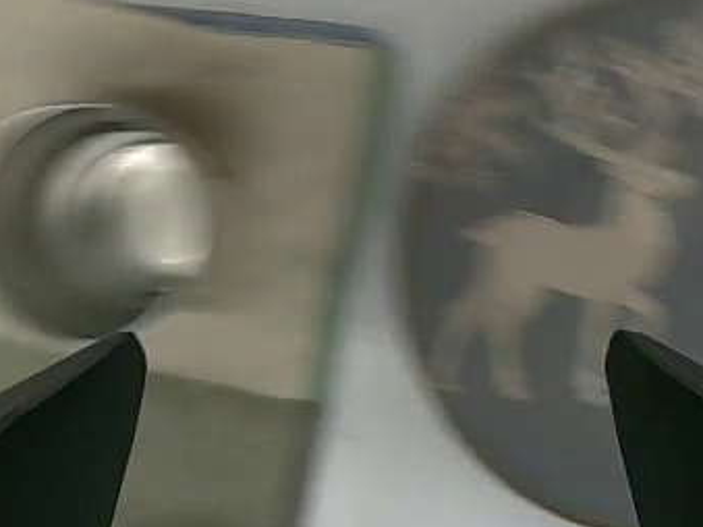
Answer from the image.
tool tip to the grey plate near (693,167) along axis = 15 centimetres
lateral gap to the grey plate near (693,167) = right 13 centimetres
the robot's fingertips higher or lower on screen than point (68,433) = higher
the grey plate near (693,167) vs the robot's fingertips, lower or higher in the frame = higher
